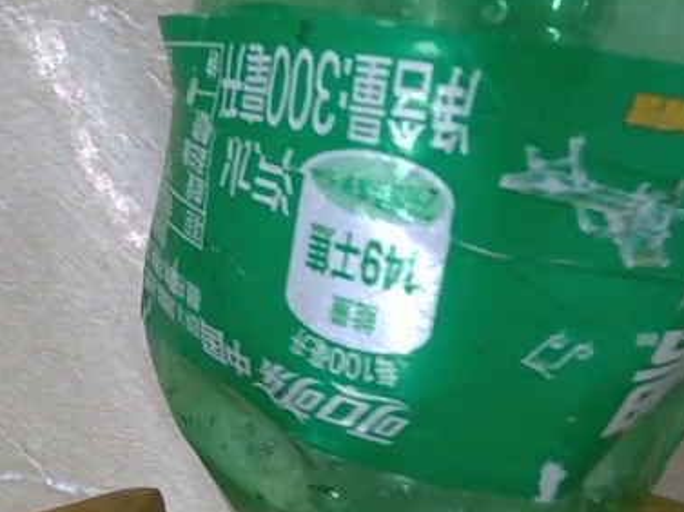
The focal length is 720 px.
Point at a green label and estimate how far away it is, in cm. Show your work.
Position in the image: (454, 249)
Edge pixels: (431, 482), (482, 34)
Apparent size = sqrt((482 - 431)^2 + (482 - 34)^2) = 451 px
Real size ≈ 3.7 cm
Depth = focal length * real size / apparent size = 720 * 3.7 / 451 = 5.9 cm
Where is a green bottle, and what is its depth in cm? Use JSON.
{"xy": [514, 84], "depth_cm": 5.2}
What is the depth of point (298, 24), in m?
0.056
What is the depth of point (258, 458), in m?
0.067
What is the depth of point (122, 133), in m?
0.107
